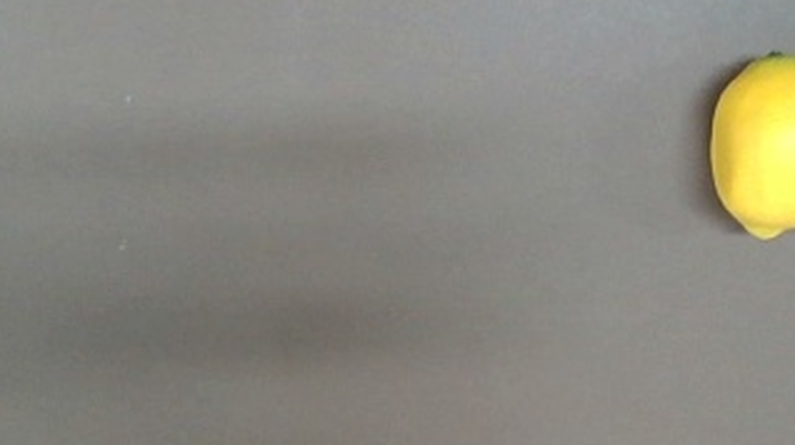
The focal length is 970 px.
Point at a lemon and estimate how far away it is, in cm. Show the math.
Pixel: (778, 148)
Edge pixels: (778, 53), (778, 233)
Apparent size = 233 - 53 = 180 px
Physical size ≈ 8.8 cm
Depth = focal length · physical size / apparent size = 970 · 8.8 / 180 = 47.4 cm
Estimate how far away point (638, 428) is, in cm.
55.5
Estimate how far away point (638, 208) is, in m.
0.525
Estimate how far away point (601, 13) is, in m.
0.501
